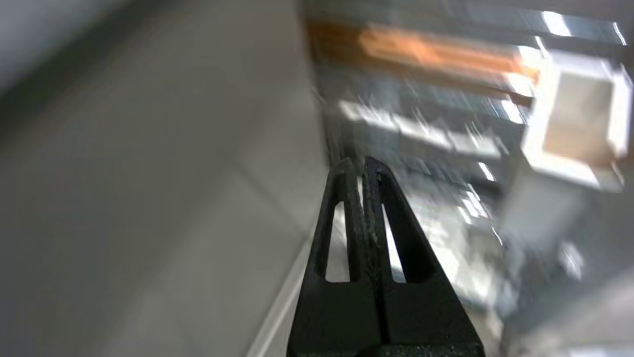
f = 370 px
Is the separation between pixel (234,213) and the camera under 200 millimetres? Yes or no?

No

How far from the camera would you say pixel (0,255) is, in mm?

157 millimetres

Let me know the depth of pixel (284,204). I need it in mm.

398 millimetres

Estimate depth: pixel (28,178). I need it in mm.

157 millimetres

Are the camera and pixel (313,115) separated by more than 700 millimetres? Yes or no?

No

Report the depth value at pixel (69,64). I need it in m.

0.158 metres

